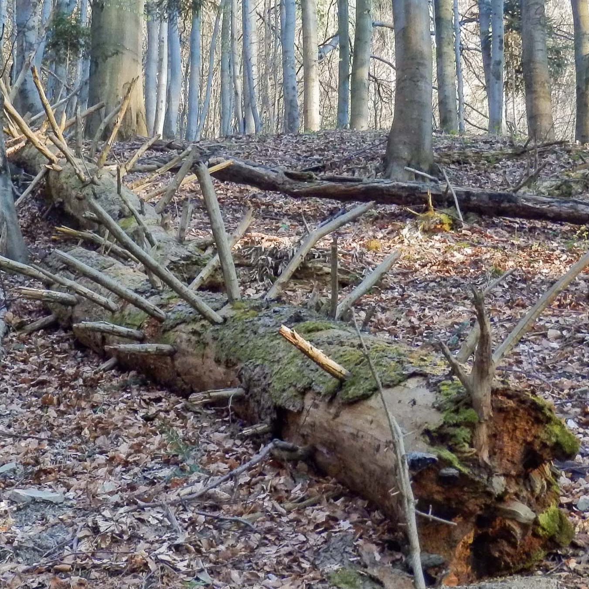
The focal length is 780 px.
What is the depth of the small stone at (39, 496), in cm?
409.4
